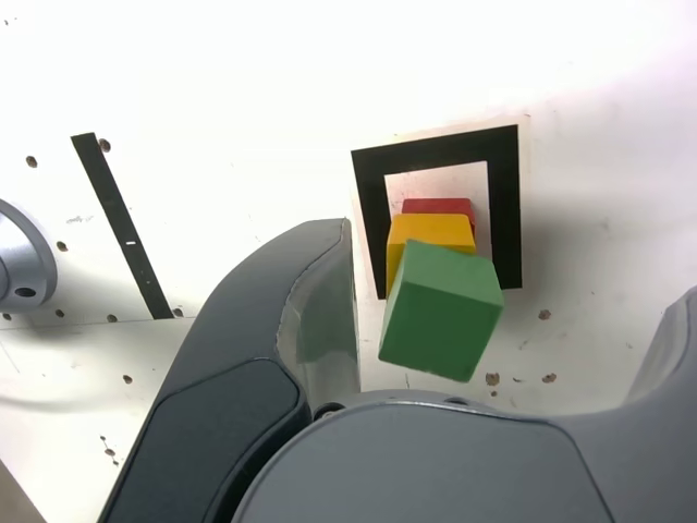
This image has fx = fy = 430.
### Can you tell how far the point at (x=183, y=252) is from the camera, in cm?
Roughly 31.7 cm.

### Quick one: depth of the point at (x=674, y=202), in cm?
That's 24.4 cm.

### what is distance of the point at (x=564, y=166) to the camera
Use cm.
Roughly 24.5 cm.

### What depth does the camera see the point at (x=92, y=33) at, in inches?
10.1 in, roughly.

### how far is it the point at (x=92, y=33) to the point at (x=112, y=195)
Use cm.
Best guess: 10.5 cm.

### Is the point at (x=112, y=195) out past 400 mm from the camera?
No

